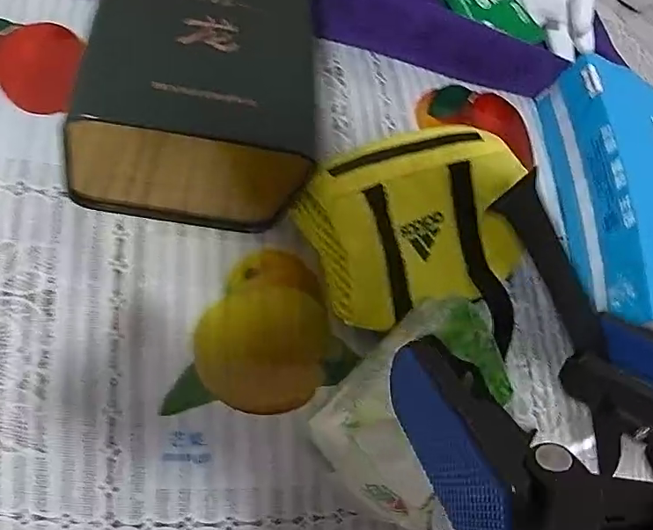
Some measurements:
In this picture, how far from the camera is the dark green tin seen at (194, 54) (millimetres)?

Approximately 155 millimetres.

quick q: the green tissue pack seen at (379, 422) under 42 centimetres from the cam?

yes

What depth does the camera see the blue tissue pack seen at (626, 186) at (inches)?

Looks like 9.6 inches.

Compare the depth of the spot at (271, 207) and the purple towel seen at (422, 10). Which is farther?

The purple towel seen at (422, 10) is further away.

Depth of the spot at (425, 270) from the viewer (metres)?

I'd estimate 0.221 metres.

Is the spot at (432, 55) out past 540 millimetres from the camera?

no

